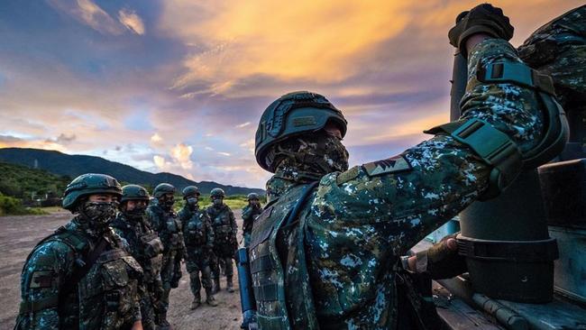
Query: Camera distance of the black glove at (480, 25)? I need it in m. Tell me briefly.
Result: From the viewpoint of this photo, the black glove at (480, 25) is 0.887 m away.
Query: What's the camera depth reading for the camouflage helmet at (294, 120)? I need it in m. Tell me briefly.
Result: Seen from the camera, the camouflage helmet at (294, 120) lies at a depth of 1.079 m.
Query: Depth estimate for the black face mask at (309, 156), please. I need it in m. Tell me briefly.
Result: In this image, the depth of the black face mask at (309, 156) is roughly 1.065 m.
